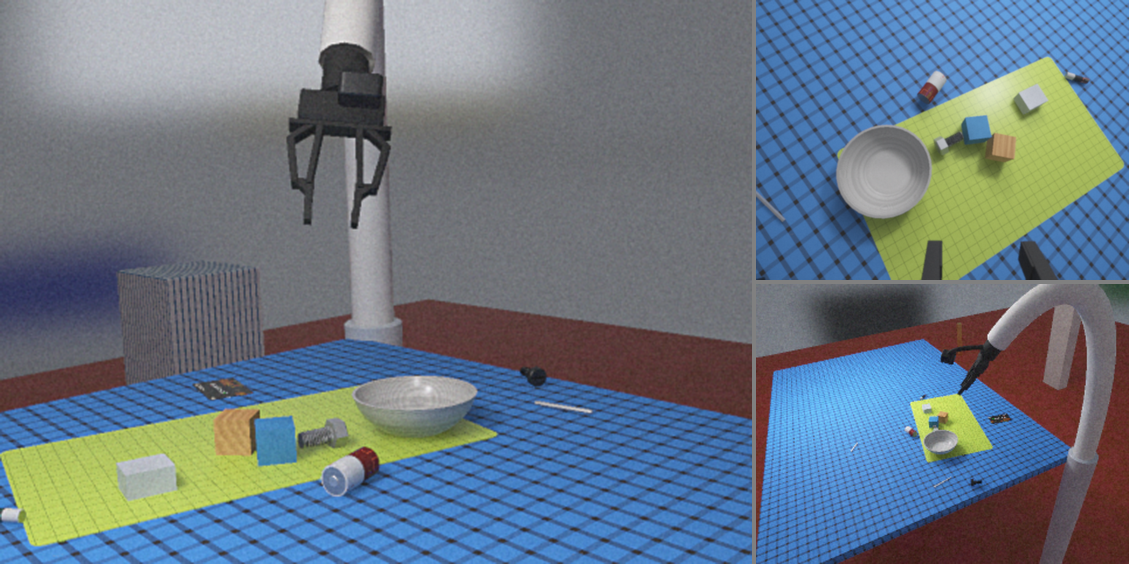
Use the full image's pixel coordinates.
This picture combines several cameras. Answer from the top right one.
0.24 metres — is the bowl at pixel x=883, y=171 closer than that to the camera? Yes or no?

No.

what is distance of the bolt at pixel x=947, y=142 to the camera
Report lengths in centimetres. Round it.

32 centimetres.

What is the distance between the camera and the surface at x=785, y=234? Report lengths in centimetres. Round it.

28 centimetres.

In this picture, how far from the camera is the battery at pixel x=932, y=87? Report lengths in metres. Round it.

0.33 metres.

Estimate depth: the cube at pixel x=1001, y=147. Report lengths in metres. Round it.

0.31 metres.

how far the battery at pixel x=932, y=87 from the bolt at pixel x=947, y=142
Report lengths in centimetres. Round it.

9 centimetres.

